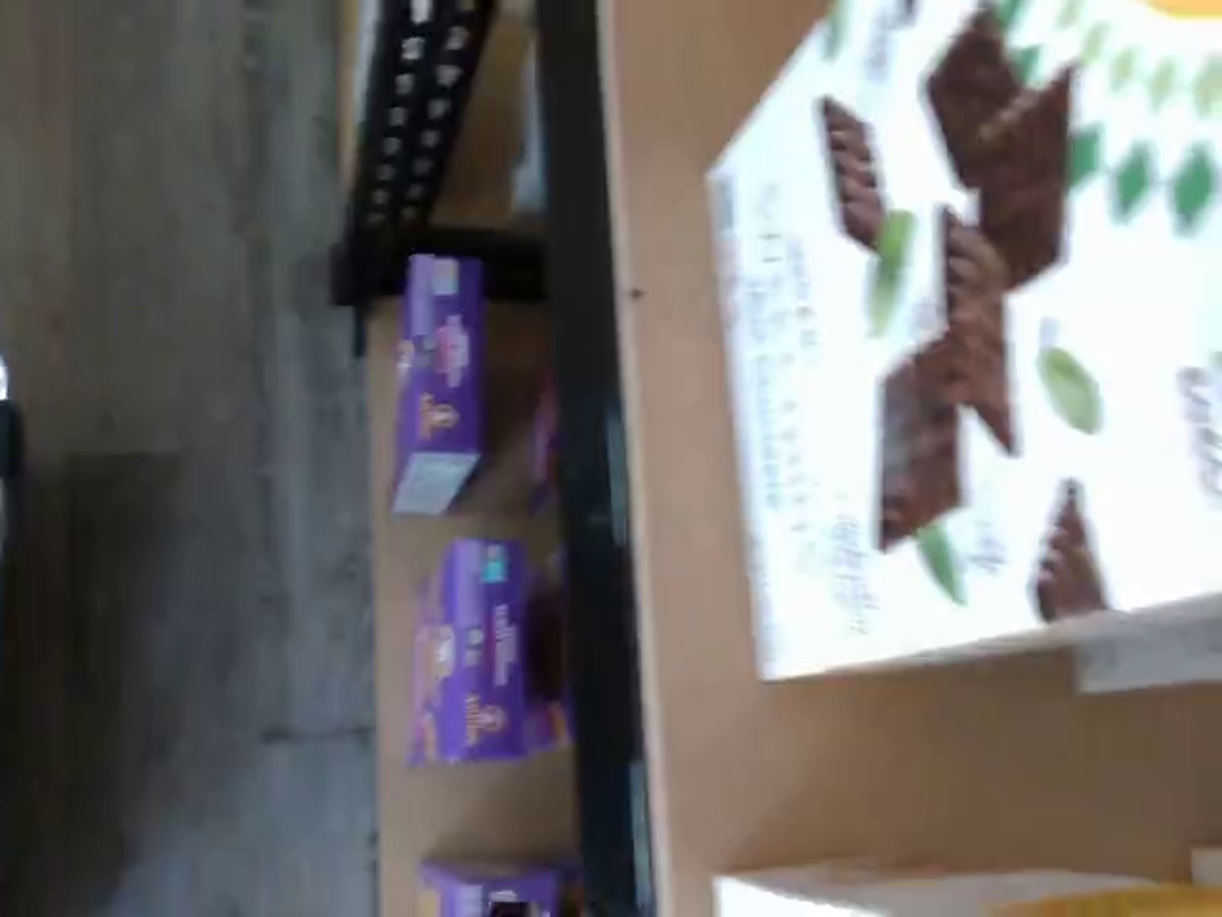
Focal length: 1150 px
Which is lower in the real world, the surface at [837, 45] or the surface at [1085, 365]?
It's the surface at [837, 45].
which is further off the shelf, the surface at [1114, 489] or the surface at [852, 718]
It's the surface at [1114, 489].
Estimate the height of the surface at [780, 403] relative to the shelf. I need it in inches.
Its height is 1.2in.
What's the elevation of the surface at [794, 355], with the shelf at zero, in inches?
Its height is 1.6in.
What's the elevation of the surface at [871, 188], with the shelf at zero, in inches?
It's 3.3in up.
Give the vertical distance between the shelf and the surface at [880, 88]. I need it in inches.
Its height is 3.6in.
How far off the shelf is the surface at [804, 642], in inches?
Its height is 1.0in.
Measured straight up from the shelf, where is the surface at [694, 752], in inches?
Its height is 0.0in.
